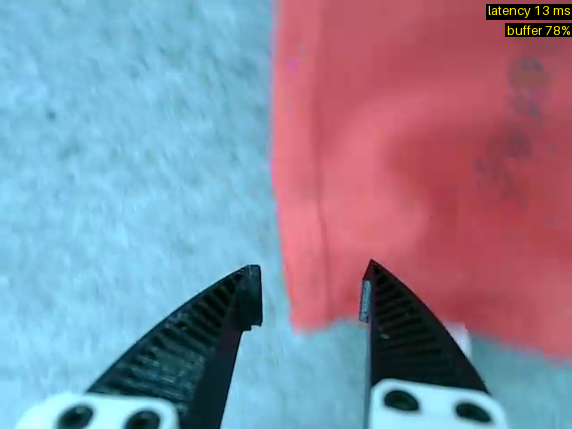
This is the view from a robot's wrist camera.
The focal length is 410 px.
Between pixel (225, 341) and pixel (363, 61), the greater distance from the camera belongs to pixel (363, 61).
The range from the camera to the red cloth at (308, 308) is 7.7in.
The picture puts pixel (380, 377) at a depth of 3.2in.
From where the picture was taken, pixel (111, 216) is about 6.8in away.
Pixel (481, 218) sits 6.7in from the camera.
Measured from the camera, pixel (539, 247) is 6.9in away.
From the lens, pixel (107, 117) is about 6.1in away.
